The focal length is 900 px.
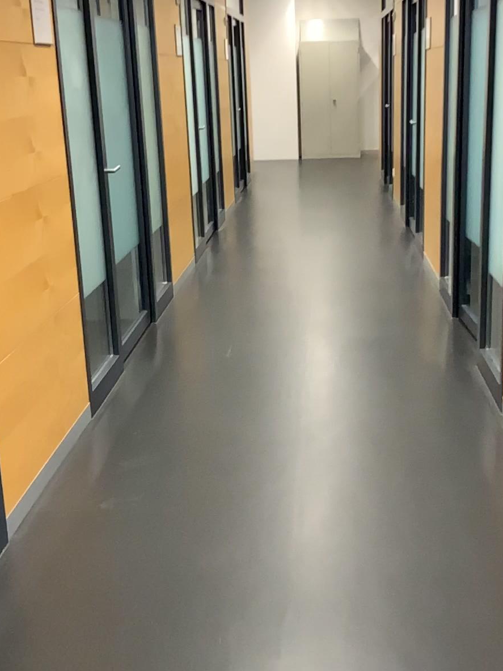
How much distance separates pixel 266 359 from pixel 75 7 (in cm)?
191

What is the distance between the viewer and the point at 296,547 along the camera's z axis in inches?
113

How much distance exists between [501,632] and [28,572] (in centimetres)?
140

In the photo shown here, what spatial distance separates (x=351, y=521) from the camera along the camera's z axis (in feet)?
9.88

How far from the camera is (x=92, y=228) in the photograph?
13.6 ft

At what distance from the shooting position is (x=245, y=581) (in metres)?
2.69

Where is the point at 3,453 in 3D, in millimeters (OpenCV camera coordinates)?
(-793, 377, 2959)

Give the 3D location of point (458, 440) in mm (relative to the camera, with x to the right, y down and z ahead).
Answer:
(833, 424, 3604)

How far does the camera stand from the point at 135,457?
3599 millimetres

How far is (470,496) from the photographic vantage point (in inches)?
123

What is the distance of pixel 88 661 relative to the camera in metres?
2.38

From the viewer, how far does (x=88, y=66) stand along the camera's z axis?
158 inches

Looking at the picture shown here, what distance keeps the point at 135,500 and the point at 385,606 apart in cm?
107

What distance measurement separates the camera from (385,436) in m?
3.68

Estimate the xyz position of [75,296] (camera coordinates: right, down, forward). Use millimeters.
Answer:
(-728, -165, 3785)
